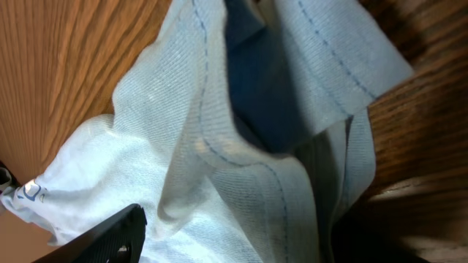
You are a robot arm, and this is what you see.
Q: I want to know the distance between the gripper fingertips and the cloth at (256, 79). A rough figure will do. Spell it out.
A: Fifty-five millimetres
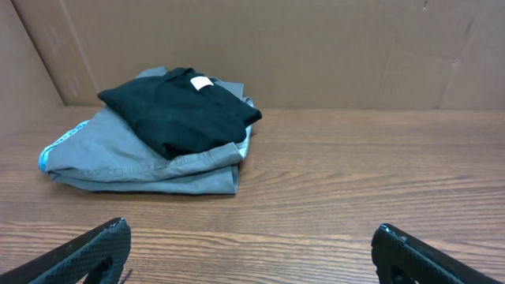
Q: I want to know the distance between the gripper fingertips and the dark garment at (186, 121). A rough figure will do. Spell it out.
A: Two hundred eighty-nine millimetres
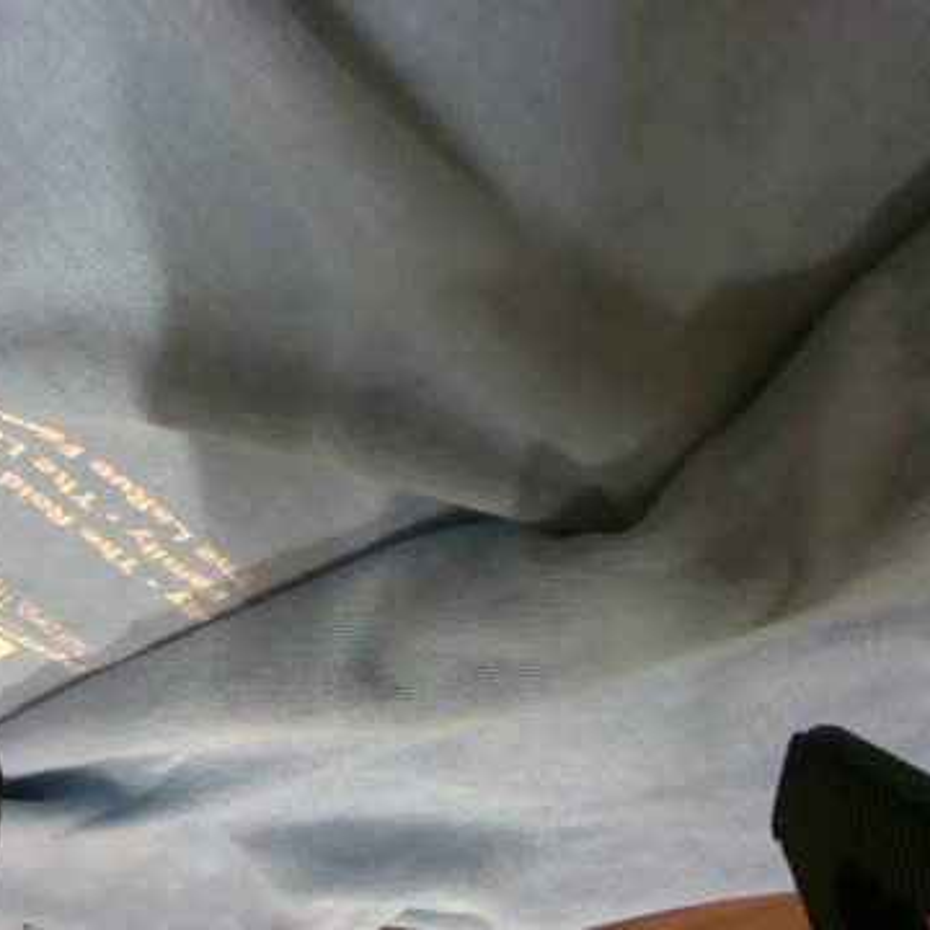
Q: I want to know the distance between the gripper fingertips and the grey garment at (404, 262). A rough figure will do. Spell it out.
A: Sixty-one millimetres
